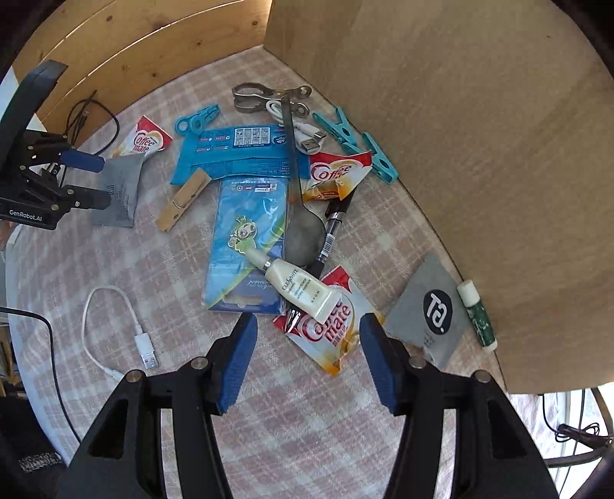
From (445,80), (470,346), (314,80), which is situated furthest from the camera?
(314,80)

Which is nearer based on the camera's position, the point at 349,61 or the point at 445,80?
the point at 445,80

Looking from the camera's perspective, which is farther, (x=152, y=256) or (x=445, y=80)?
(x=152, y=256)

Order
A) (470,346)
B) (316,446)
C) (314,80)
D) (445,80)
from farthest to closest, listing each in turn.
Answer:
(314,80) → (470,346) → (316,446) → (445,80)

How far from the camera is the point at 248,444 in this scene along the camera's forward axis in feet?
0.445

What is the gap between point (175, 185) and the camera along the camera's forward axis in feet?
0.603

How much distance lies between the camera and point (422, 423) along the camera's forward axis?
47 millimetres

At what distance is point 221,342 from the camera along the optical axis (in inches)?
3.53

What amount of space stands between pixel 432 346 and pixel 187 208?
22.4 cm

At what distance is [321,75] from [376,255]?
0.650ft

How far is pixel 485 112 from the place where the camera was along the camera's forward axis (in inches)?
3.78

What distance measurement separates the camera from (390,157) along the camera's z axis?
187 millimetres

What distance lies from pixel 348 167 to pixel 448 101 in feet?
0.315

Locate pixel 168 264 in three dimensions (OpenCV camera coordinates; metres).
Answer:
(-0.111, 0.007, 0.167)

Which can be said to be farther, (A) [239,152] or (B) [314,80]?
(B) [314,80]

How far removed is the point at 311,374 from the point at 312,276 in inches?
2.77

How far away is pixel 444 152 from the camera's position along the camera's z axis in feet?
0.457

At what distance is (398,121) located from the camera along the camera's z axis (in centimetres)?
16.0

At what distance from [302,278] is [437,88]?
0.165 meters

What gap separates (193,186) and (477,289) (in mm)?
248

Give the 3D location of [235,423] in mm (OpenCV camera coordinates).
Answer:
(-54, 127, 140)

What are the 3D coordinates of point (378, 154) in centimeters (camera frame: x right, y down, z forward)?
(6.2, -8.9, 18.7)

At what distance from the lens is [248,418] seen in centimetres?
14.2
